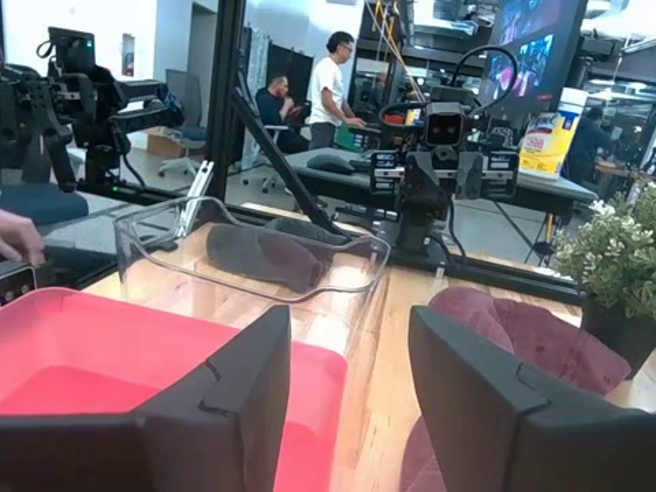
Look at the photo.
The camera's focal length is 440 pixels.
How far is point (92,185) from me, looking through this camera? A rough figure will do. Approximately 33 inches.
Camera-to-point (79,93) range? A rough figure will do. Approximately 25 inches.
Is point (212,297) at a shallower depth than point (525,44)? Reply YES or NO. YES.
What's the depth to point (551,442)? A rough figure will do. Approximately 2 inches.
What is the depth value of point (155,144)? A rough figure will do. Approximately 201 inches.
